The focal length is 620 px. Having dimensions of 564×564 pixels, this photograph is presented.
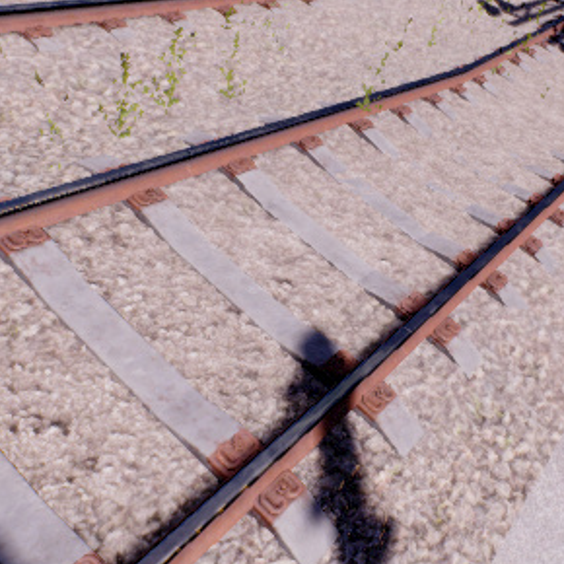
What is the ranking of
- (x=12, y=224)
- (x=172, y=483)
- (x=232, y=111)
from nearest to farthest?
1. (x=172, y=483)
2. (x=12, y=224)
3. (x=232, y=111)

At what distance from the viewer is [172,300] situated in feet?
13.1

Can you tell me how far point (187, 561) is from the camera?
2.87 meters

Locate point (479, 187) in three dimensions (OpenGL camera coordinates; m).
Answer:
(2.04, 0.97, -6.11)

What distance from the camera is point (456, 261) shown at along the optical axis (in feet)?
16.2

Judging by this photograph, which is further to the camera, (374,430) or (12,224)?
(12,224)

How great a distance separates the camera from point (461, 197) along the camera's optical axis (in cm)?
586

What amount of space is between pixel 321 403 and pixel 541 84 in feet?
25.1

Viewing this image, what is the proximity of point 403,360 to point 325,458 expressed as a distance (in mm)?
947

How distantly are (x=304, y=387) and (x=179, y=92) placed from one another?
3.38m

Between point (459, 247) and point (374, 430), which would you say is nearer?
point (374, 430)

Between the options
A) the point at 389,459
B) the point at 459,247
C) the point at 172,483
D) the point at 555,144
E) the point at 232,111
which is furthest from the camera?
the point at 555,144

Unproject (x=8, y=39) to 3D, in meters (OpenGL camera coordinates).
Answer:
(-2.25, 2.06, -5.50)

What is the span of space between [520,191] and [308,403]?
12.5 ft

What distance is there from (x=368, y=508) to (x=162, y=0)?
18.1 ft

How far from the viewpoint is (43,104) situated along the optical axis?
5.13m

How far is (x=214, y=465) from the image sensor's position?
3211 mm

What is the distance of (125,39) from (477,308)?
4.17 metres

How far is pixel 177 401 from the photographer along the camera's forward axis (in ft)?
11.4

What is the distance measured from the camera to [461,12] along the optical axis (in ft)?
34.2

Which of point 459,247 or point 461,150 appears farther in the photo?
point 461,150

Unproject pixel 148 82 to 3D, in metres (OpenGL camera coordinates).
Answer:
(-1.18, 1.84, -5.80)

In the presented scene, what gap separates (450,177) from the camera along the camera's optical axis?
19.9 ft
